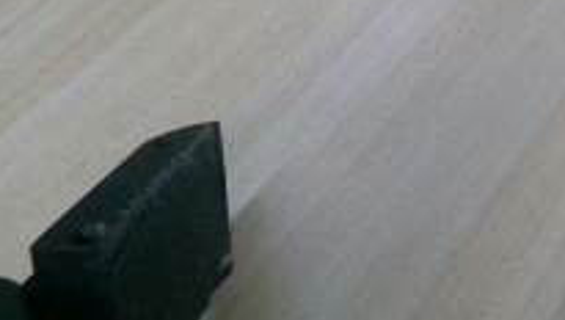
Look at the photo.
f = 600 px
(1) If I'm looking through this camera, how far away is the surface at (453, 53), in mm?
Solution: about 117 mm
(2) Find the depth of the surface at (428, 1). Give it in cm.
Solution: about 12.4 cm
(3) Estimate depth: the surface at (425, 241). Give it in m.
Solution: about 0.103 m
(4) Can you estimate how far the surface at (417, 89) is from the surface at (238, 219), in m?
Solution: about 0.042 m
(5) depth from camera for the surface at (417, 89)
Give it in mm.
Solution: about 116 mm
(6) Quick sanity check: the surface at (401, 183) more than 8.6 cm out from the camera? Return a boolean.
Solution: true
